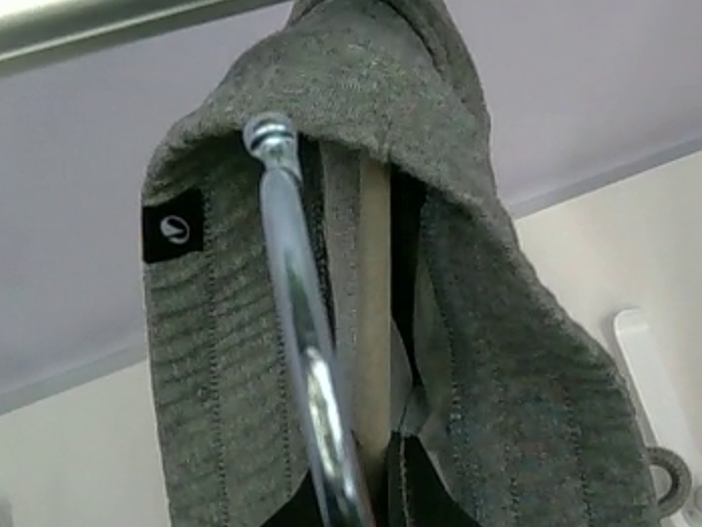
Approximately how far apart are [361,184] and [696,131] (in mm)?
729

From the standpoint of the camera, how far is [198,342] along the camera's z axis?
17.7 centimetres

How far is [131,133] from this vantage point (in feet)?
1.89

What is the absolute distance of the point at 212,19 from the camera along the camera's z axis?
14.3cm

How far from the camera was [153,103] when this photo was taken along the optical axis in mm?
563

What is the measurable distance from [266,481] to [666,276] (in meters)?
0.61

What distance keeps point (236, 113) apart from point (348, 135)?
0.02 metres

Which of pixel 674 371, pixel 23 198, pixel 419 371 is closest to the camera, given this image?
pixel 419 371

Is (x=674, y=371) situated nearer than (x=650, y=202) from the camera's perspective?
Yes

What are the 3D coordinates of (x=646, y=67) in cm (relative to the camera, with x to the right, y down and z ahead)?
(26.3, -17.4, 70.5)

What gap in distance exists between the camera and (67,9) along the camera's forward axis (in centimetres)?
13.5

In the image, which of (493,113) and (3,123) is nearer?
(3,123)

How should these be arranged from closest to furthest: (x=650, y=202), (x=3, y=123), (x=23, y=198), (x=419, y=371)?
(x=419, y=371) → (x=3, y=123) → (x=23, y=198) → (x=650, y=202)

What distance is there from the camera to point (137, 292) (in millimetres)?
693

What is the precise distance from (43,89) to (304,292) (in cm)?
47.5

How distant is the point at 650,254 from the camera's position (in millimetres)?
711

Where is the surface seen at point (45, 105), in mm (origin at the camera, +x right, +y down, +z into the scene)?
(-200, -102, 536)

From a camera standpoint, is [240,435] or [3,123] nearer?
[240,435]

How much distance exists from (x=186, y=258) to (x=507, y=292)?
0.07m

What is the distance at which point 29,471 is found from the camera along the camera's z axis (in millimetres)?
668

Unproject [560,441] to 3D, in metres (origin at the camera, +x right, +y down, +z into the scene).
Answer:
(0.050, 0.043, 0.182)

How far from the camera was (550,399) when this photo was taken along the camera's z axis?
185 mm

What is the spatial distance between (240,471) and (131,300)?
1.825 feet
